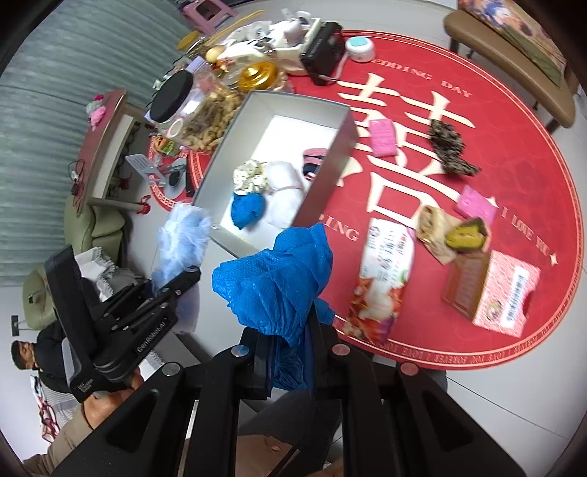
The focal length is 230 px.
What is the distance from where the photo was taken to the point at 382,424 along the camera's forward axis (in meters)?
0.042

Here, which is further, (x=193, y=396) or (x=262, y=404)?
(x=262, y=404)

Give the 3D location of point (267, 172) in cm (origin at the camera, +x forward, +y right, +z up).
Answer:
(37.3, -3.5, 13.4)

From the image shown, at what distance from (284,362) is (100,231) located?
1572 millimetres

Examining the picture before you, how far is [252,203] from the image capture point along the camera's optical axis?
396 millimetres

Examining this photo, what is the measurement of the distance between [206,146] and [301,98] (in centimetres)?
21.3

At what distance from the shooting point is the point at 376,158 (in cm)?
34.7

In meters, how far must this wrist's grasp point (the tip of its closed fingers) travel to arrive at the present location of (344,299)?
0.259

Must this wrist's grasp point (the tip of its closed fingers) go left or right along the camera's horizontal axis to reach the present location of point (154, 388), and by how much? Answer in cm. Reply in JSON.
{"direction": "left", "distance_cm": 4.4}

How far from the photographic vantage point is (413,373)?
0.198ft

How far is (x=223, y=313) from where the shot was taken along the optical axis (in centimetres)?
102.4

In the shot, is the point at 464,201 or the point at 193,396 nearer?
the point at 193,396

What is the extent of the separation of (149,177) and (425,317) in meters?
0.829

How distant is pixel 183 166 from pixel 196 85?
0.408m

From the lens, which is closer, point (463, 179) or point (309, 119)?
point (463, 179)

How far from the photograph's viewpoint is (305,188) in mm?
398

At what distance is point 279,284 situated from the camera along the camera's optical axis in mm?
95

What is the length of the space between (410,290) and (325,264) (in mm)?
280

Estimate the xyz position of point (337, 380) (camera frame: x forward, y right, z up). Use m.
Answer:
(0.066, 0.017, -0.044)

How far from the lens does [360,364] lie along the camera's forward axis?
0.068m

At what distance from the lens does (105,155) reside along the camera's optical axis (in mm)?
869

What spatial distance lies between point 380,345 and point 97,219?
165.7cm

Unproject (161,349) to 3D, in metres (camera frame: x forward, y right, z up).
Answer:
(0.829, -0.565, -0.441)

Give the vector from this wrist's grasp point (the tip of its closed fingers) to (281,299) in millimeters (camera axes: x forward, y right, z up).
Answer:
(-36, -4, 16)

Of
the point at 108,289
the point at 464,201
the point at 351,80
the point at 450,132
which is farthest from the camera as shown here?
the point at 108,289

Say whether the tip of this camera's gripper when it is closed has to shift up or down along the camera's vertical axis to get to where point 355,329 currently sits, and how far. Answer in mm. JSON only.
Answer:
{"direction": "down", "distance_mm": 63}

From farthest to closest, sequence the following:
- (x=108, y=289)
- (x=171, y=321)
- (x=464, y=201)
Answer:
(x=108, y=289)
(x=464, y=201)
(x=171, y=321)
